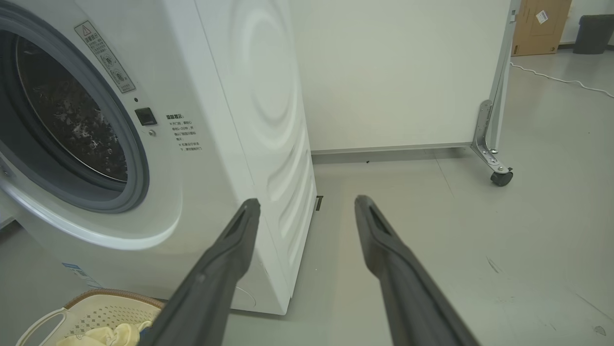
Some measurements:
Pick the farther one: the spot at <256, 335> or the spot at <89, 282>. The spot at <89, 282>
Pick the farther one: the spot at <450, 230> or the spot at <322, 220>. The spot at <322, 220>
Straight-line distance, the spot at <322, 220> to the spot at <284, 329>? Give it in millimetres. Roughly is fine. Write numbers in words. Three hundred sixteen millimetres
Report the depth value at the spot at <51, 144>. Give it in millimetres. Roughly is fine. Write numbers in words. Four hundred fifty-one millimetres
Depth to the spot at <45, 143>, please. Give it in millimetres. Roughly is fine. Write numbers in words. Four hundred forty-one millimetres
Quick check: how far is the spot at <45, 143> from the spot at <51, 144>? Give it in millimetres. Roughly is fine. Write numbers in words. Ten millimetres
